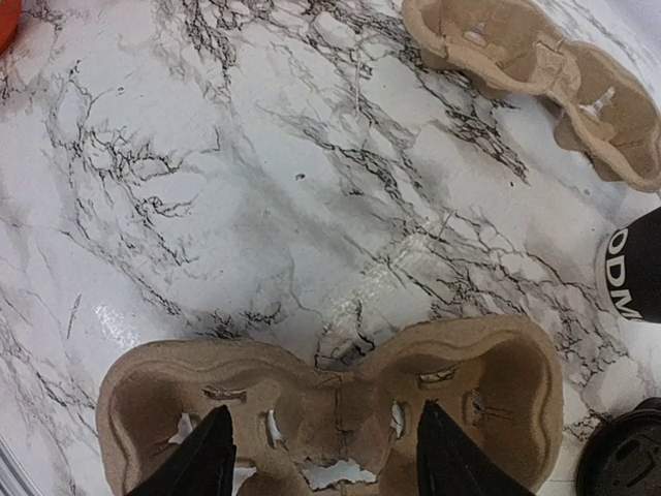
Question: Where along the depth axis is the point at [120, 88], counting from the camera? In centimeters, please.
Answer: around 20.3 centimeters

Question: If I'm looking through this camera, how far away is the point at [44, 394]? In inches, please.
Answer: around 6.4 inches

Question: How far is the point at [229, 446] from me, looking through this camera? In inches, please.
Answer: around 3.5 inches

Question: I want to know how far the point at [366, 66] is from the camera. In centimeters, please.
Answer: around 21.2 centimeters

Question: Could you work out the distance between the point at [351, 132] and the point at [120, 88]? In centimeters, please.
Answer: around 16.3 centimeters

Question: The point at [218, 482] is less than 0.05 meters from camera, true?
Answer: no

